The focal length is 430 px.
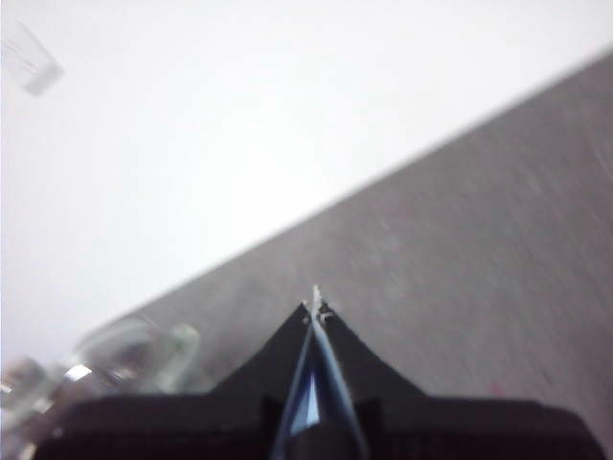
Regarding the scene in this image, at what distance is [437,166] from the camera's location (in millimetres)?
714

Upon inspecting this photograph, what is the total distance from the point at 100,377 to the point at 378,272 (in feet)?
1.155

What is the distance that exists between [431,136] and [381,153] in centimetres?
9.2

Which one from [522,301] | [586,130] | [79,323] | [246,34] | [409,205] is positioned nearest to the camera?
[522,301]

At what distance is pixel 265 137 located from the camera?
31.79 inches

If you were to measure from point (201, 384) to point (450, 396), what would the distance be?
0.239 meters

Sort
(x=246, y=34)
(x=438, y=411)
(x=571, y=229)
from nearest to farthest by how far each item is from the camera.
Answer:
(x=438, y=411)
(x=571, y=229)
(x=246, y=34)

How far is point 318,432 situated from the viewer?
9.1cm

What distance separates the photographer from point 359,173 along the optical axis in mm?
816

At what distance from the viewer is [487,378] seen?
0.341m

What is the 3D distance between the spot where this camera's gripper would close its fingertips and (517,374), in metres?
0.263

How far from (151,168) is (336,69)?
1.362 feet

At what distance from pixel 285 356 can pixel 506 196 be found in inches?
19.65

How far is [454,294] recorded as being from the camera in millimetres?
439

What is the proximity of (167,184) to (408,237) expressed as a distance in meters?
0.532

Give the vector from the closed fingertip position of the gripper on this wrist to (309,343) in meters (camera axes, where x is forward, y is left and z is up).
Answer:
(-0.026, 0.001, -0.003)

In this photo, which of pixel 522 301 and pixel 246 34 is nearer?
pixel 522 301

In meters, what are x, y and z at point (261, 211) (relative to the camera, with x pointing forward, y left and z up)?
(0.883, 0.107, 0.036)

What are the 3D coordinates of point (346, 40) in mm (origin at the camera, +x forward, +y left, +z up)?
(707, -52, 307)

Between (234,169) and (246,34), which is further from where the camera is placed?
(234,169)

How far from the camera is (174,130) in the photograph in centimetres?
82.3

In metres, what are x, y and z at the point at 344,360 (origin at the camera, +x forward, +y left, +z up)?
(0.092, -0.006, -0.028)

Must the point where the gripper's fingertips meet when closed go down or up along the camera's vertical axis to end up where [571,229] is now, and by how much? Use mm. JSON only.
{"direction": "up", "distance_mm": 25}

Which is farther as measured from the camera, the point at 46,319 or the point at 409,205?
the point at 46,319

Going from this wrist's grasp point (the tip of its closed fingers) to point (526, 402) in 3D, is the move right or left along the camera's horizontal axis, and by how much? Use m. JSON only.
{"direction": "right", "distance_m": 0.029}

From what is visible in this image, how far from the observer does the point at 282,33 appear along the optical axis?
27.87 inches

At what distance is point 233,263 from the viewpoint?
0.899 metres
